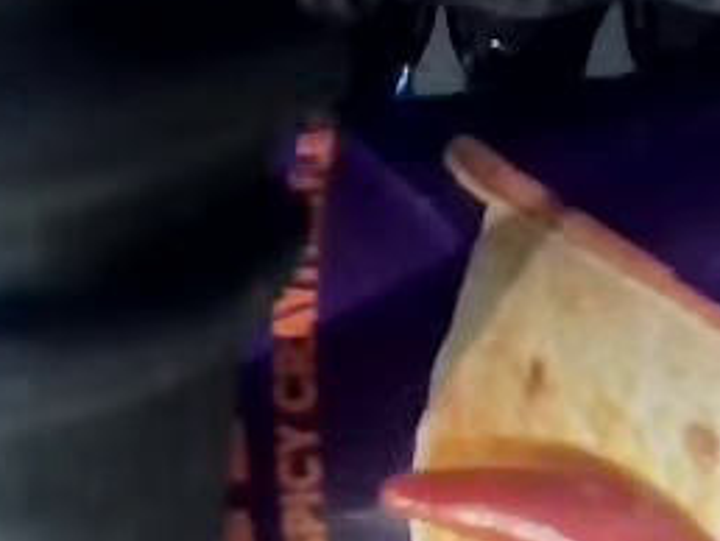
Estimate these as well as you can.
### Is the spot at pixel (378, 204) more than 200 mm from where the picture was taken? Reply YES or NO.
NO

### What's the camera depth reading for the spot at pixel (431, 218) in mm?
75 mm

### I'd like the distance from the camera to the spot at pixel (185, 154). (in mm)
52 mm

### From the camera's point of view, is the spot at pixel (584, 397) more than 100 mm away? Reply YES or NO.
NO

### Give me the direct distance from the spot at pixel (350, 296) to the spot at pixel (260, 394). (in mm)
11 mm

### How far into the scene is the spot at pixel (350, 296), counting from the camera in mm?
73 mm

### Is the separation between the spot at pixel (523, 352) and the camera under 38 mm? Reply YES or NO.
NO

